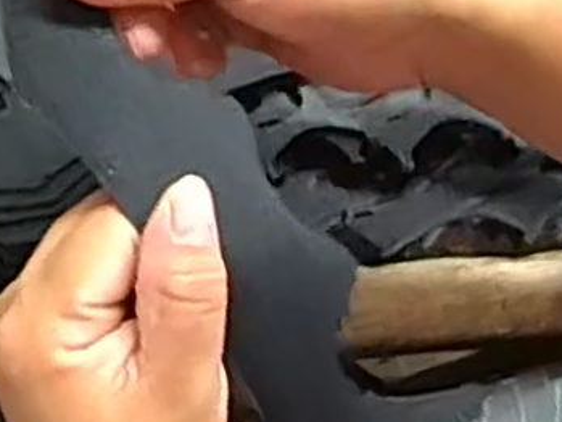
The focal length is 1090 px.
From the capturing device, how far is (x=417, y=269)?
1.536 feet

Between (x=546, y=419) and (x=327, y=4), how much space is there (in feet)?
0.46

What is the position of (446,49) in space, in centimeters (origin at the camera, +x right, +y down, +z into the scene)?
(4.8, -4.7, 31.4)

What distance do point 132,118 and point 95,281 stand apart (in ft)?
0.15

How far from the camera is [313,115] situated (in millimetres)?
462

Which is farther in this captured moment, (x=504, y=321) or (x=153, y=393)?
(x=504, y=321)

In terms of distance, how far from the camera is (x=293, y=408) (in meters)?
0.33

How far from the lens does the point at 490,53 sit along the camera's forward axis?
12.36 inches

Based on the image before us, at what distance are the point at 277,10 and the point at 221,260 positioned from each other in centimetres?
7.1

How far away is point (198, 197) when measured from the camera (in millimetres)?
292

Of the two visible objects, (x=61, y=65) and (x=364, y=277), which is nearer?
(x=61, y=65)

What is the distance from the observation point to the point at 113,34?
30.3 centimetres

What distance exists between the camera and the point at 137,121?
30.3cm

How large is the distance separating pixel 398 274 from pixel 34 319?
0.688 ft

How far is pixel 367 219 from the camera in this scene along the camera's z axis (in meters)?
0.48

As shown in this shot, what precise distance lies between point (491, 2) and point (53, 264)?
14.2 cm

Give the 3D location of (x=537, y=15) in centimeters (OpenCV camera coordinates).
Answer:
(7.2, -5.5, 30.4)

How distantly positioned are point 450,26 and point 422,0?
0.01 metres

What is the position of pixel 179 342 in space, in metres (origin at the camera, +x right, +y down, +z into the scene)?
(-0.027, 0.035, 0.292)

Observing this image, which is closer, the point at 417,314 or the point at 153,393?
the point at 153,393

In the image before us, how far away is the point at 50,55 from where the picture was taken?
0.974 feet
